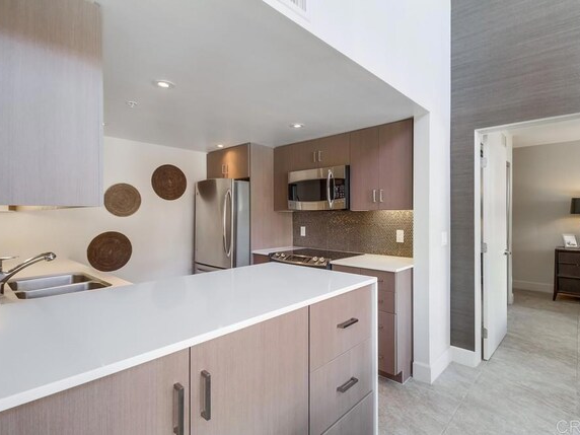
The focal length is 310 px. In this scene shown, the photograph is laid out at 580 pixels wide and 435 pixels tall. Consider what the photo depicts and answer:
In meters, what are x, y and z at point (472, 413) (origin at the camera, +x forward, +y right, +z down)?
(2.10, 1.23, 1.32)

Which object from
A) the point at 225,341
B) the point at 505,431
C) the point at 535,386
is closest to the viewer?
the point at 225,341

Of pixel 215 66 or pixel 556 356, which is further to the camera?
pixel 556 356

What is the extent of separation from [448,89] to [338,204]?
1421 millimetres

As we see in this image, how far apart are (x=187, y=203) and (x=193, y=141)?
89 cm

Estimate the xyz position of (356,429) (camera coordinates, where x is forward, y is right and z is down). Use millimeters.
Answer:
(1517, 322, 1025)

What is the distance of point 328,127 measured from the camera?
9.79 feet

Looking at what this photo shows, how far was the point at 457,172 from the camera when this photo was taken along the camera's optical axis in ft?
9.01

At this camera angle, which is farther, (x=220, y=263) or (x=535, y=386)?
(x=220, y=263)

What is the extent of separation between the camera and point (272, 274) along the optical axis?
1752 millimetres

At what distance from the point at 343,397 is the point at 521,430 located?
1370 millimetres

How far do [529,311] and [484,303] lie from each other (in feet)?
6.86

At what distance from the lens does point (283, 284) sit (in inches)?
59.5

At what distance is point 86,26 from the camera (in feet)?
3.99

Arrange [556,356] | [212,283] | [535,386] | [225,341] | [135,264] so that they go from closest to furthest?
[225,341]
[212,283]
[535,386]
[556,356]
[135,264]

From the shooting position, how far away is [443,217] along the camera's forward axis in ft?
8.85

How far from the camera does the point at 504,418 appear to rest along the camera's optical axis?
2.04m

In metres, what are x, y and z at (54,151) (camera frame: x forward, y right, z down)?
(1.14, -0.84, -0.24)

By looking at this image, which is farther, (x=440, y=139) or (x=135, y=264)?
(x=135, y=264)

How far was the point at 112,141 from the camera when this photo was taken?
3464mm

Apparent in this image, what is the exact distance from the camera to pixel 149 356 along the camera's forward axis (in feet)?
2.62

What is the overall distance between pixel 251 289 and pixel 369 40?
150cm

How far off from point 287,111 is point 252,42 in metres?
1.03
